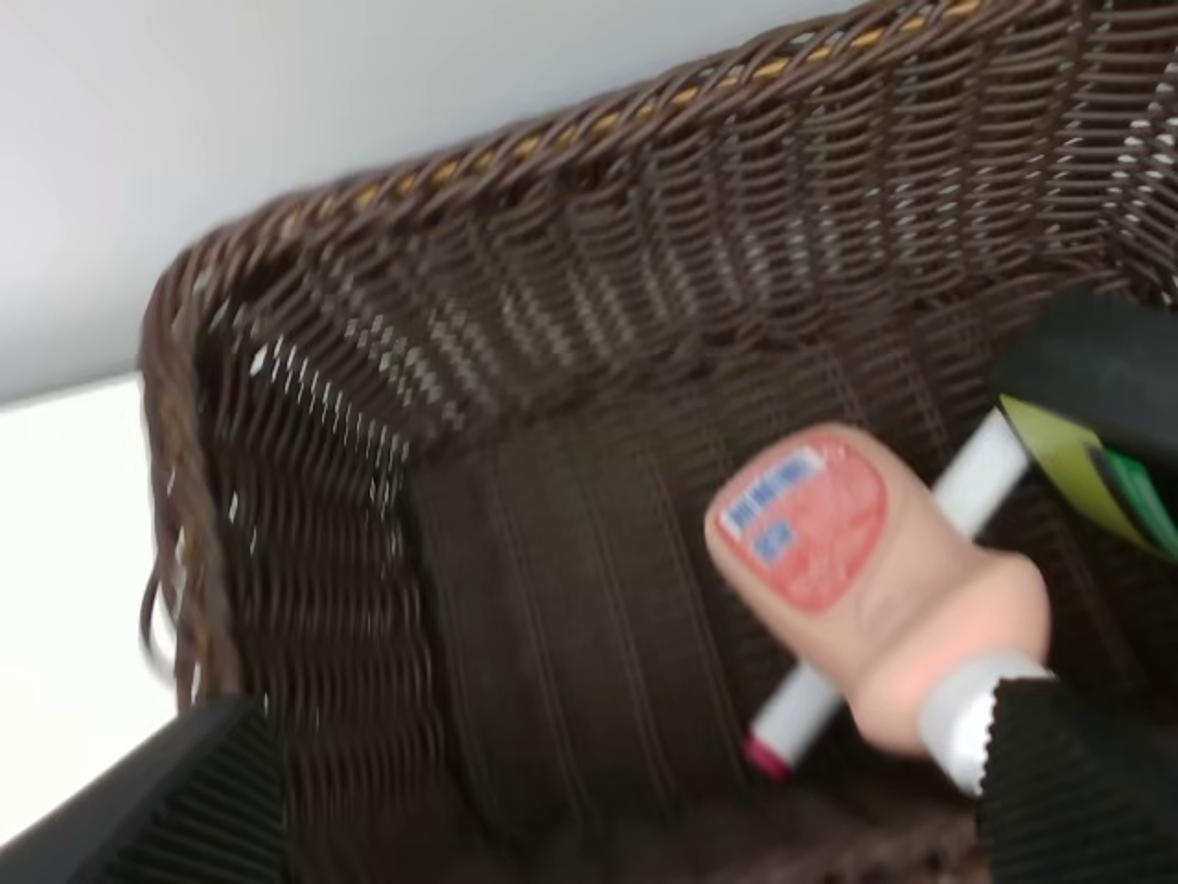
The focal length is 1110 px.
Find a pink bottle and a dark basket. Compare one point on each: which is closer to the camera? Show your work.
Pink bottle: at (829, 535), depth ≈ 27.1 cm
Dark basket: at (455, 387), depth ≈ 33.6 cm
Compare the depths: 27.1 < 33.6
Closer: pink bottle
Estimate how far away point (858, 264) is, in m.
0.323
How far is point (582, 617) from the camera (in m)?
0.324
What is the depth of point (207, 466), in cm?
25.9
